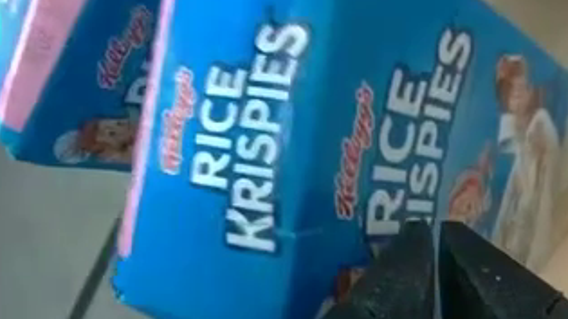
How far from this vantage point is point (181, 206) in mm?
92

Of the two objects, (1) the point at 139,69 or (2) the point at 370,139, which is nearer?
(2) the point at 370,139

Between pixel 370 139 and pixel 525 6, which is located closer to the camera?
pixel 370 139

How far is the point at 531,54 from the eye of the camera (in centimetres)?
14.4

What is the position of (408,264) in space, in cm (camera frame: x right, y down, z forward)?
(1.8, 1.5, 8.4)

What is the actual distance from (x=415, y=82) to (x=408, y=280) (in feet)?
0.13

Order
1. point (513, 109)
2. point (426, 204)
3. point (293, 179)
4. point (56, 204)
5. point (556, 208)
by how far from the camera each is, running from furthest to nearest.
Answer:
1. point (56, 204)
2. point (556, 208)
3. point (513, 109)
4. point (426, 204)
5. point (293, 179)

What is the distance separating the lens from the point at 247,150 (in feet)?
0.29

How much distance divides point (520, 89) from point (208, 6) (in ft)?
0.28

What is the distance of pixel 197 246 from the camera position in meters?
0.09

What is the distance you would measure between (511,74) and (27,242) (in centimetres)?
256.9

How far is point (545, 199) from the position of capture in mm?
172

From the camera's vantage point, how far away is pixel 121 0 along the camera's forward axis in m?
0.14

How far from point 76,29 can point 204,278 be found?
0.07 meters

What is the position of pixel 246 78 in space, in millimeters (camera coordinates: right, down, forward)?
(-5, -12, 88)

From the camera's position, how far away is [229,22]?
0.09 m

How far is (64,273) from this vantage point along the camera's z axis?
7.435 ft

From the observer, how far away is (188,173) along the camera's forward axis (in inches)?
3.62

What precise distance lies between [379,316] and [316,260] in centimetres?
2.0

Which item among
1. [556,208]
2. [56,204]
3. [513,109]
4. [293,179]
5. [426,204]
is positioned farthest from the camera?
[56,204]

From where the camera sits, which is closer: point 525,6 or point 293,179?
point 293,179

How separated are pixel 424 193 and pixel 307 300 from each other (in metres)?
0.04

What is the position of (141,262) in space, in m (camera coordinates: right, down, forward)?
(-0.021, 0.016, 0.095)
